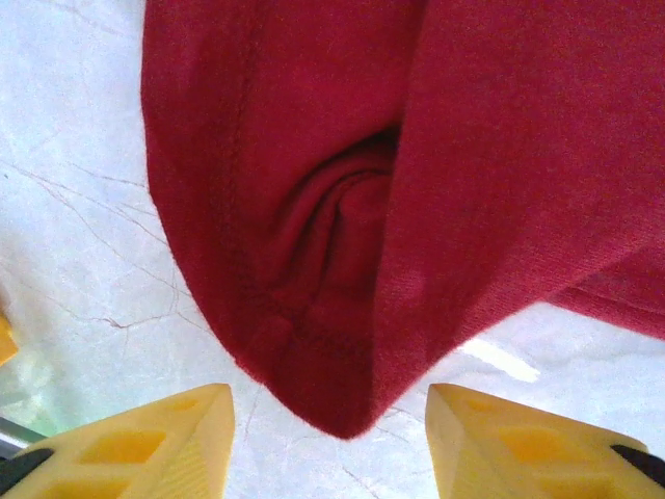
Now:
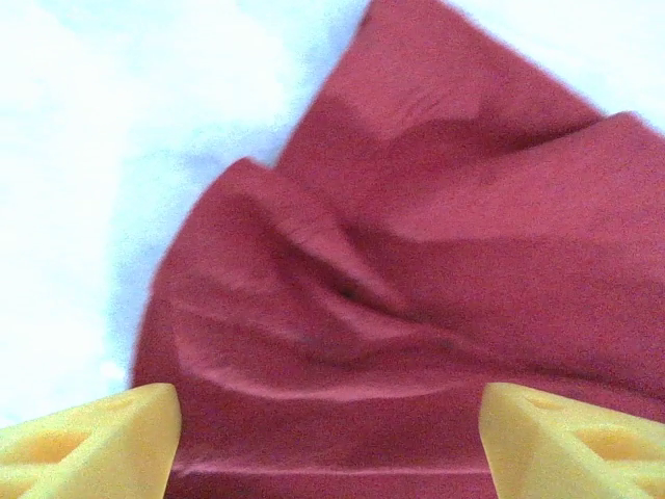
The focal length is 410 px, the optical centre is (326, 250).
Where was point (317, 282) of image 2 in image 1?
moved
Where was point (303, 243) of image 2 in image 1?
moved
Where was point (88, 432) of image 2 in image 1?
on the gripper
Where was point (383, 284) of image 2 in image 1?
moved
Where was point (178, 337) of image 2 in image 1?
moved
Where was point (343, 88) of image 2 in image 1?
out of view
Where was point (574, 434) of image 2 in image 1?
on the gripper
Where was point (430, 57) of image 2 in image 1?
out of view
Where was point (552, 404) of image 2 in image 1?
on the gripper
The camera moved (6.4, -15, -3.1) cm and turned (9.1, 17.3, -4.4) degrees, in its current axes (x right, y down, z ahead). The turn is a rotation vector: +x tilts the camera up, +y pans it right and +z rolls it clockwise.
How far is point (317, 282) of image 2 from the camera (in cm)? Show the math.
Match in image 1: it moved, so can't triangulate
Depth ≈ 11.3 cm
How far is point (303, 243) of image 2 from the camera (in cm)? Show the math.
Match in image 1: it moved, so can't triangulate
Depth ≈ 10.7 cm
